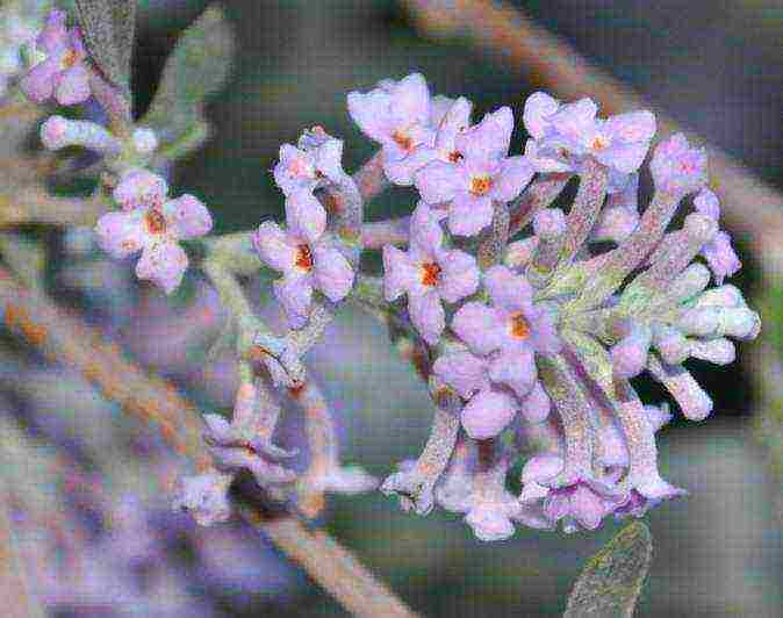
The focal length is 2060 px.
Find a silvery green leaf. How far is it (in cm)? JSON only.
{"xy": [192, 77], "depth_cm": 16.3}
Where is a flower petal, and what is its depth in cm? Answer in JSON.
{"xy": [332, 273], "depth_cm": 13.7}
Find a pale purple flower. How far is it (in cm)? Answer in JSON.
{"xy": [428, 274], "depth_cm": 13.5}
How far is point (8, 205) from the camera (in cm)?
16.3
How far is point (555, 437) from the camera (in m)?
0.145
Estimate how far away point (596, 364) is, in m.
0.139
